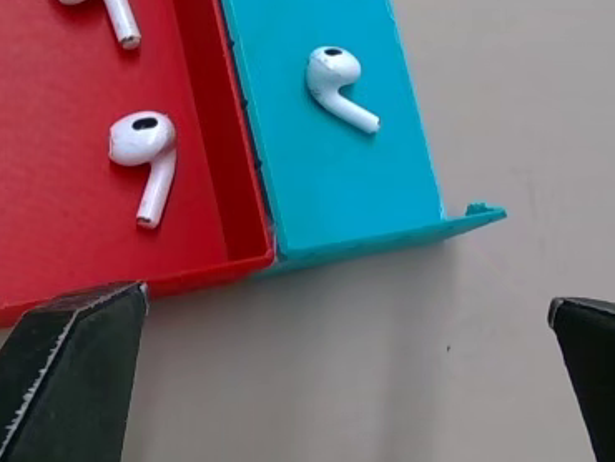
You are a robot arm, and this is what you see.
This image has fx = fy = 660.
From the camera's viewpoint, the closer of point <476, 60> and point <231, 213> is point <231, 213>.
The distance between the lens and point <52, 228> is 163 millimetres.
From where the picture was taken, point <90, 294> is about 96 millimetres away.
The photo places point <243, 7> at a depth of 195 millimetres.
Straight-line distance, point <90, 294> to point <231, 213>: 78 millimetres.
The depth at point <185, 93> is 185 millimetres.
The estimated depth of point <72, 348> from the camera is 71 millimetres.
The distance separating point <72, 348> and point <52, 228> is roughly 101 millimetres.
